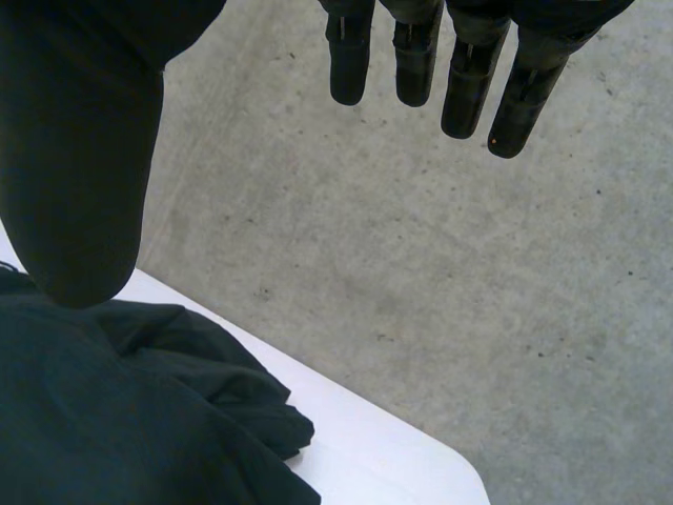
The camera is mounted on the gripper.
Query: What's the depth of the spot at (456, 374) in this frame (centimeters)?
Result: 67.3 cm.
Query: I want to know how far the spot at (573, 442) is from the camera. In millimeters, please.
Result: 665 mm.
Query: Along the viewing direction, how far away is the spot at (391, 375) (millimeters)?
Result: 685 mm.
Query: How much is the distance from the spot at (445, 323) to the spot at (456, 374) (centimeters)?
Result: 8.7 cm.
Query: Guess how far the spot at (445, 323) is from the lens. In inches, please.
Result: 26.1 in.
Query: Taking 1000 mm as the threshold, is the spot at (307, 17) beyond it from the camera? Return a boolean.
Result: False
